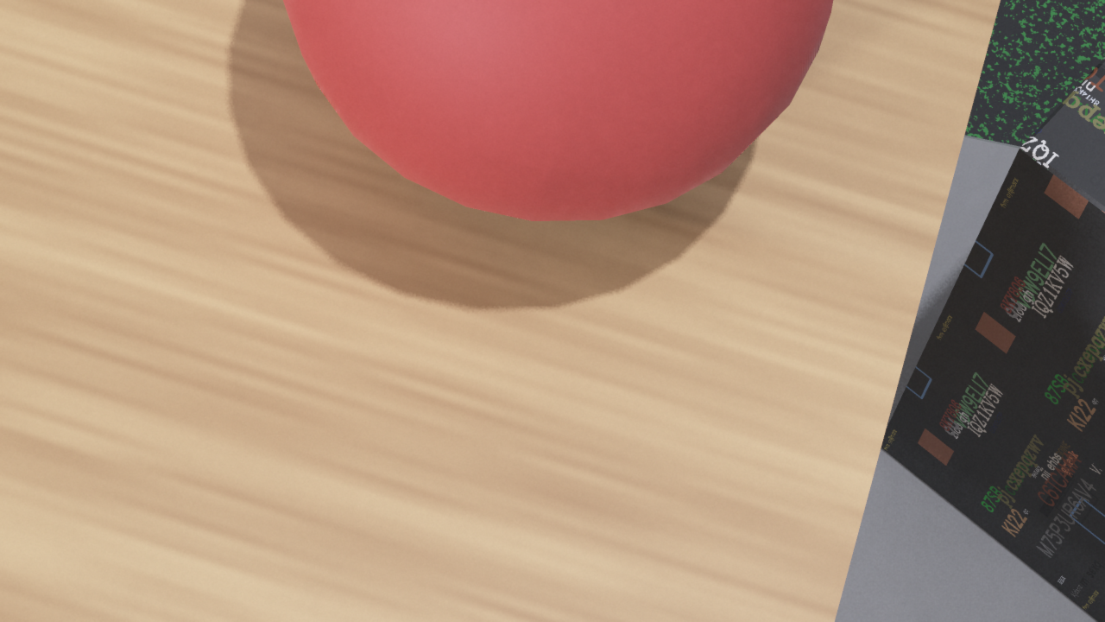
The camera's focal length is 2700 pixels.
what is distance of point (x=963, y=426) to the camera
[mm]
about 690 millimeters
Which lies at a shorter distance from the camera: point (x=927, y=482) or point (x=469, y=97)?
point (x=469, y=97)
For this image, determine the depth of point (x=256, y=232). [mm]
about 319 millimeters
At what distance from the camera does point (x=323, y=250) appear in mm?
about 318 millimeters
